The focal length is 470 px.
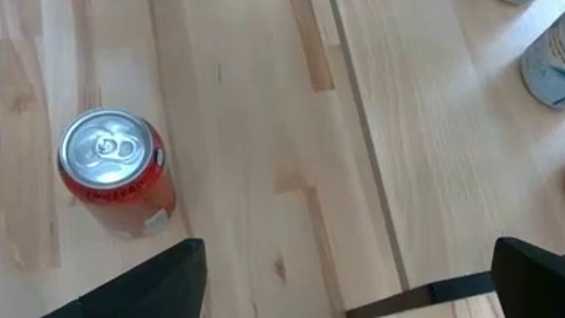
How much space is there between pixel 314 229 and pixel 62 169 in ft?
0.70

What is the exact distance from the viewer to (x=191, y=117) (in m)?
0.45

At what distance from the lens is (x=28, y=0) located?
18.39 inches

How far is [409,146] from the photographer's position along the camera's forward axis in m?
0.30

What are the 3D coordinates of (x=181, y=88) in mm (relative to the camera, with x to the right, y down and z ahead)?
(-93, -66, 456)

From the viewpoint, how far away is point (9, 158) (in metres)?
0.41

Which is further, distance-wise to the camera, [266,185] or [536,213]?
[266,185]

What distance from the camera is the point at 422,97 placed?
1.034ft

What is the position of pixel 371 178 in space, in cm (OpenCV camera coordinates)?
(8.5, 1.9, 44.8)

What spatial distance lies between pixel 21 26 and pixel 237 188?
0.820ft

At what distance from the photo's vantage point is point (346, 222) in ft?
1.41

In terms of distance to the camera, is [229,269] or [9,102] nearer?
[229,269]

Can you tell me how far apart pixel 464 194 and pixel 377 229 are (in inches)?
5.81

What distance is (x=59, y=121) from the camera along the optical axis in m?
0.43

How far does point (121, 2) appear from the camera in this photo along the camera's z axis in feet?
1.58

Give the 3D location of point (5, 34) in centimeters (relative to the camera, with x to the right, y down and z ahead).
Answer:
(-25.0, -11.3, 45.1)

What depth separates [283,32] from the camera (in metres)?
0.49

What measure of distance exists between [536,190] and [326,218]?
0.601 feet

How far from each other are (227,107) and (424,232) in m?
0.24

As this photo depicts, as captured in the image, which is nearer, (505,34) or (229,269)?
(505,34)

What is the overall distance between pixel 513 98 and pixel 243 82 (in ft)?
0.81

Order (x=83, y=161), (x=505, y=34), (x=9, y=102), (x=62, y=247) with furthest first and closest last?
(x=9, y=102) → (x=62, y=247) → (x=505, y=34) → (x=83, y=161)

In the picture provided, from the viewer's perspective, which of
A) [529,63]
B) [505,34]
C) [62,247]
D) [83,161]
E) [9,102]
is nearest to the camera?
[83,161]
